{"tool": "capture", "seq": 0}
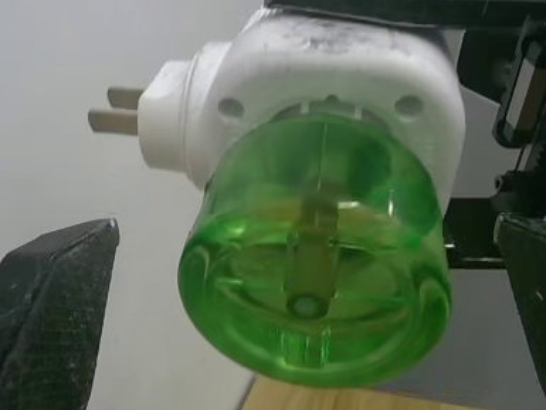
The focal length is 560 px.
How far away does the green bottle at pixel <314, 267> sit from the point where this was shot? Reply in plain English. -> The depth is 9 cm.
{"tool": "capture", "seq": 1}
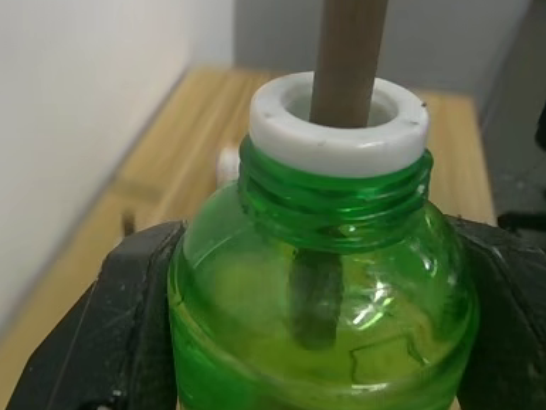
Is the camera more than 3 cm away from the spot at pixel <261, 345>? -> yes
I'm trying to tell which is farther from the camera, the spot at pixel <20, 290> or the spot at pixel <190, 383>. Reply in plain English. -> The spot at pixel <20, 290>, it's more distant.
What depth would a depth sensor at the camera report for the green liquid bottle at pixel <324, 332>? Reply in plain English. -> It's 7 cm away.
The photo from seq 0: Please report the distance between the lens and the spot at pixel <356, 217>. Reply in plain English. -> Depth: 9 cm.
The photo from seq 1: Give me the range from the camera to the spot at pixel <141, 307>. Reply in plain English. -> It's roughly 7 cm from the lens.
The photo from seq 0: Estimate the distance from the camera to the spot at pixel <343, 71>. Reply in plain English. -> It's about 10 cm away.
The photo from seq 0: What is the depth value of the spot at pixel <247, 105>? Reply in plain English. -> Estimated at 10 cm.
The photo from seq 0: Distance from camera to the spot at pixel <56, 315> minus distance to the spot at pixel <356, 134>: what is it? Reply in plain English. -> Estimated -2 cm.
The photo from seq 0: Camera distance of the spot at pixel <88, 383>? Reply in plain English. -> It's 9 cm away.
